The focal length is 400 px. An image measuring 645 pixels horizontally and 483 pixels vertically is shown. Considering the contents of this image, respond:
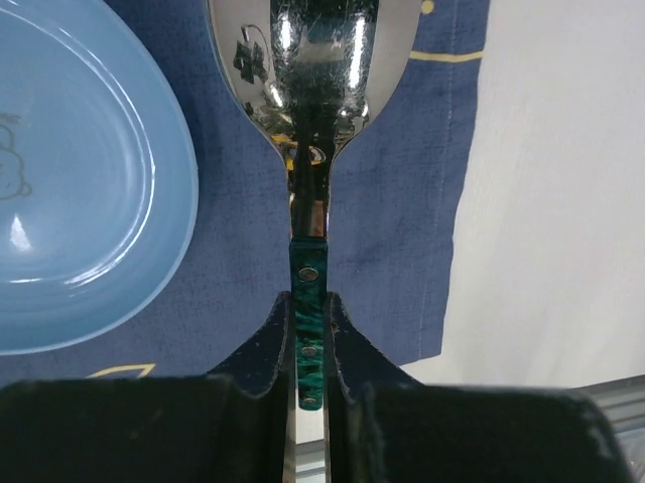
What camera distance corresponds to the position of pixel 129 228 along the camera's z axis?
8.51 inches

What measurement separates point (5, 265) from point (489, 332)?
34.7 cm

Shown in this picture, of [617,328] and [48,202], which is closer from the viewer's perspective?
[48,202]

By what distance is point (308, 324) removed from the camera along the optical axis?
4.25 inches

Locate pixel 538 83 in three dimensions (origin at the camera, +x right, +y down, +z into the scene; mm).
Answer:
(134, -100, 241)

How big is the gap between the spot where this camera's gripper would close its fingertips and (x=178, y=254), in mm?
95

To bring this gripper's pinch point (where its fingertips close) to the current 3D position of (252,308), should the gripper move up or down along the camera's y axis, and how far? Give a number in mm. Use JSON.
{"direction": "down", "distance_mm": 23}

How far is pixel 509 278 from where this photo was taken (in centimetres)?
31.4

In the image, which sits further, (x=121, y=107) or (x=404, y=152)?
(x=404, y=152)

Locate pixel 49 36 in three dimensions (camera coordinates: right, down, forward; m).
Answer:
(-0.119, -0.091, 0.170)

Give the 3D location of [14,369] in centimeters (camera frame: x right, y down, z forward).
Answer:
(-19.4, 7.9, 24.6)

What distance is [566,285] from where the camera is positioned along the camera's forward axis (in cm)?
33.5

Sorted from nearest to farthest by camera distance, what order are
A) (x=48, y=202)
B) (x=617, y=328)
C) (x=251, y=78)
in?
(x=251, y=78)
(x=48, y=202)
(x=617, y=328)

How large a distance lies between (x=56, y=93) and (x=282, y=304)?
15.4cm

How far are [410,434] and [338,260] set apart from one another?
23.4cm

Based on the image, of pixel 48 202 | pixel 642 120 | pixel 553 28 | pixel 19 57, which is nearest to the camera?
pixel 19 57

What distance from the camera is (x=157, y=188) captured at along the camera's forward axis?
0.676 ft

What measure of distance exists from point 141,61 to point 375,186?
0.141 metres

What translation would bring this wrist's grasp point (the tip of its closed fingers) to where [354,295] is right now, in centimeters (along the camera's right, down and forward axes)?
(2.6, 1.6, 13.1)

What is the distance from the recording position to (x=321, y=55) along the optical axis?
0.100m

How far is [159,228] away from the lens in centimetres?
21.3

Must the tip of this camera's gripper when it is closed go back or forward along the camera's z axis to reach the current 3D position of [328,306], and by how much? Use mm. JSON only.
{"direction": "back", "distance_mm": 24}

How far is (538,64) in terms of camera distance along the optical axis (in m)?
0.236

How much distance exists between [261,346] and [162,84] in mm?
138

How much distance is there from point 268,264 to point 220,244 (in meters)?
0.034

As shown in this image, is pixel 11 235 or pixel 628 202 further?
pixel 628 202

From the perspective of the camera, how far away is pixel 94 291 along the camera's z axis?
22.4cm
